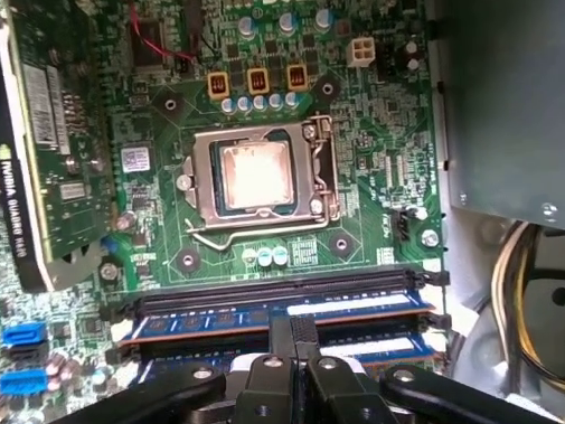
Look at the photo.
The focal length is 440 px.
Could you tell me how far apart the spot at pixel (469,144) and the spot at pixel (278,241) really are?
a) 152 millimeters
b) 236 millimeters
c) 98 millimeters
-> c
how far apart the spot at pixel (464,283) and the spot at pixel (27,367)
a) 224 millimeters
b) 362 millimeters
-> a
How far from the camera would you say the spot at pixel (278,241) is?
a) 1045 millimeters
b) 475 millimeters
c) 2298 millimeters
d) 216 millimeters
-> d
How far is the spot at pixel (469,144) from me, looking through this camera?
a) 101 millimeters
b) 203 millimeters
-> b
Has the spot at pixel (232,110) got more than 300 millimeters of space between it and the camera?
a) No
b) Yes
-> a
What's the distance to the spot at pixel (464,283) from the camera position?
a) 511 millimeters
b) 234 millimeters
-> b
